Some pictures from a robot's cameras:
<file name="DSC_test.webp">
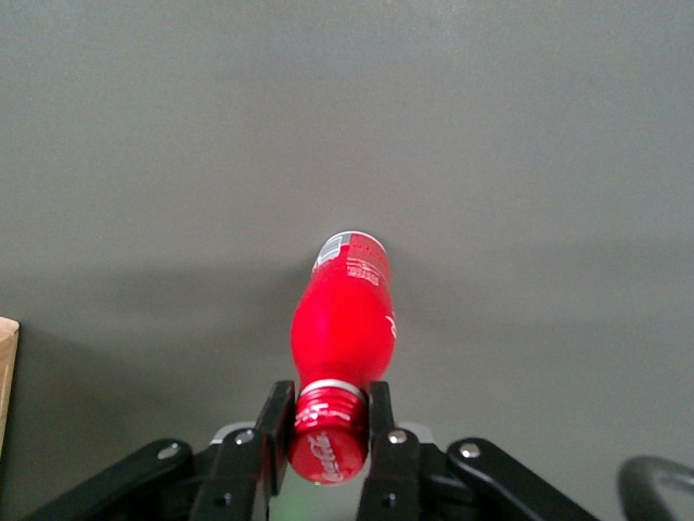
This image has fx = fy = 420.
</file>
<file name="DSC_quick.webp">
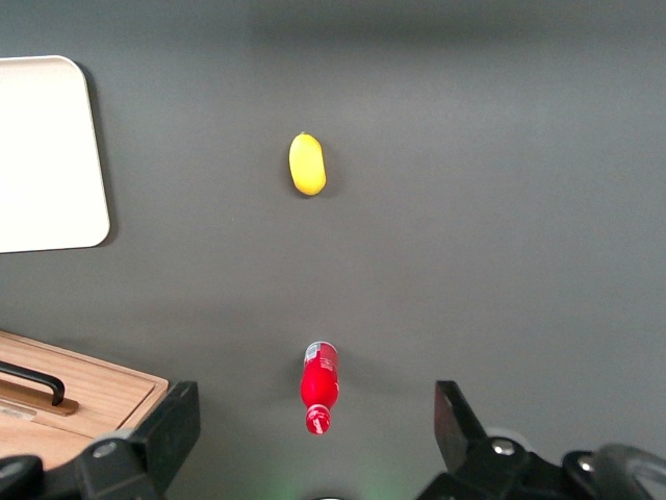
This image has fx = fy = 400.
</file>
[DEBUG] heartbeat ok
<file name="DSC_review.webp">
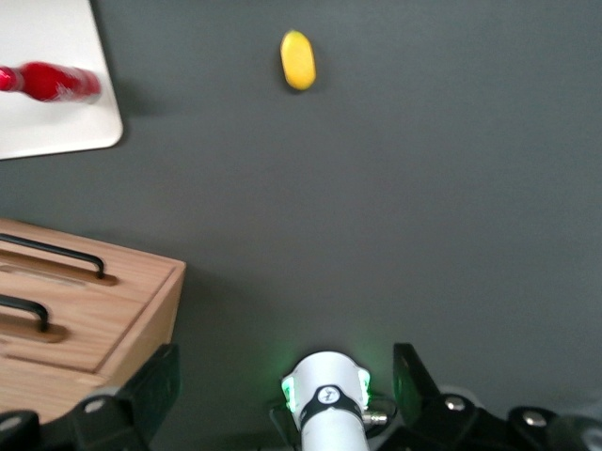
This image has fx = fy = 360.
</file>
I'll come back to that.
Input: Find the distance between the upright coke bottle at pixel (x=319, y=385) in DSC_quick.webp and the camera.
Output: About 53.4 cm.
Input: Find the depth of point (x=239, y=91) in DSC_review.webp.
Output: About 59.5 cm.
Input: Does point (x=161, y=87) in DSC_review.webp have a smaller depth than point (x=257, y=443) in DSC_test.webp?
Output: Nope.
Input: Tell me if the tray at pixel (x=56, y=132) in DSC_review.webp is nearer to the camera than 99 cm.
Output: Yep.
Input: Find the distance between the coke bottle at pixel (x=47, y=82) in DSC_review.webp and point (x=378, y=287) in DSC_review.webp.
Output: About 62.3 cm.
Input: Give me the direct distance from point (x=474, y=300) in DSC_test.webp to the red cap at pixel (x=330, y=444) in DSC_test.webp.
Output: About 22.4 cm.
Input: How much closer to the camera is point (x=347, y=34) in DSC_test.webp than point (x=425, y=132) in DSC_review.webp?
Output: 37.1 cm.
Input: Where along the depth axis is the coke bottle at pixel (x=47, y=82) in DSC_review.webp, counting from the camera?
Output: About 45.2 cm.
